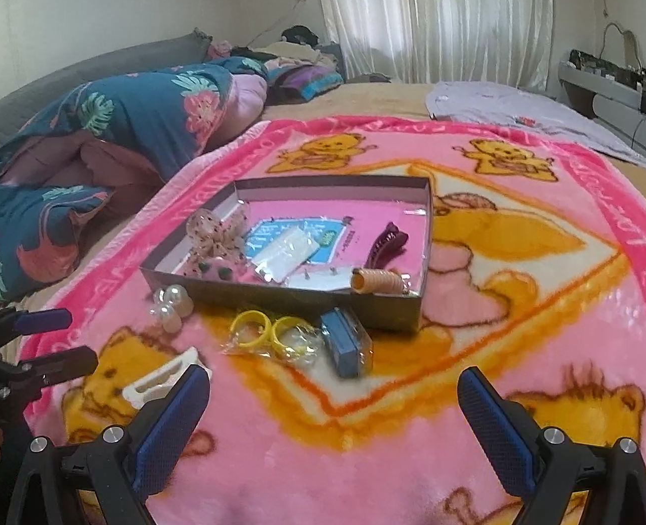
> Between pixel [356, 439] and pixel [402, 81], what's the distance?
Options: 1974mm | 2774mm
2774mm
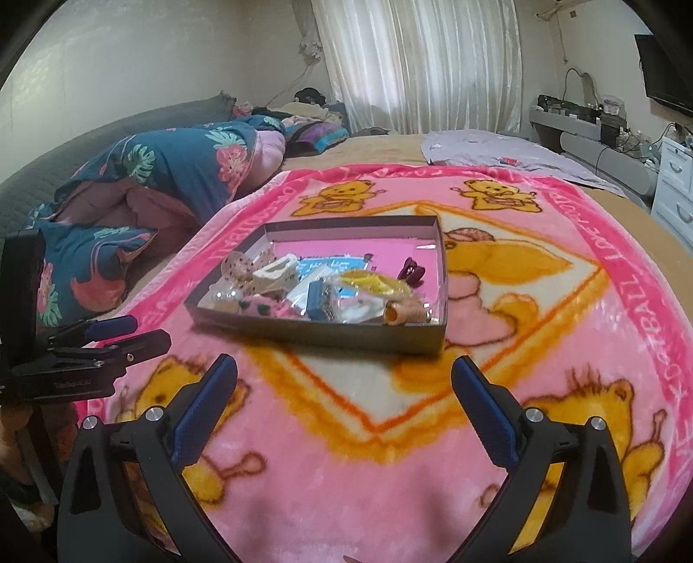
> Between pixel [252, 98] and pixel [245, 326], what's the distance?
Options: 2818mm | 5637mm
2818mm
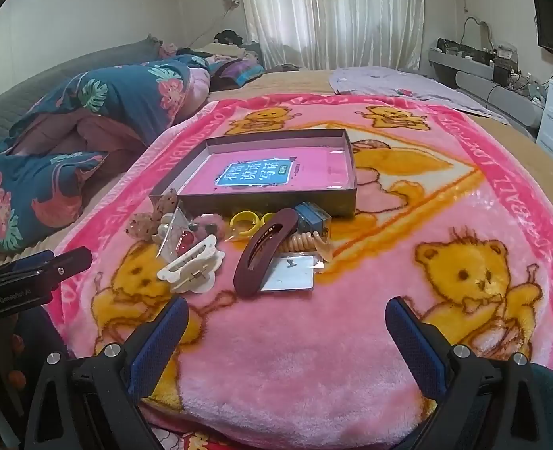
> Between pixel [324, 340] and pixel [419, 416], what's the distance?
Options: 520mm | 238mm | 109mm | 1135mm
109mm
